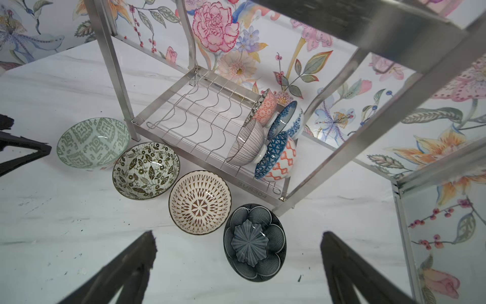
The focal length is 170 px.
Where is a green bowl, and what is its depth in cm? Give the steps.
Position in the image: (92, 145)
Endpoints: (93, 118), (93, 169)
Size in the image = 169 - 118 = 51 px
Physical size: about 10.4 cm
Distance from the camera = focal length * physical size / size in the image = 170 * 10.4 / 51 = 34.7 cm
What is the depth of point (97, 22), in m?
0.235
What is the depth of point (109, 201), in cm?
33.4
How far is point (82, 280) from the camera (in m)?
0.264
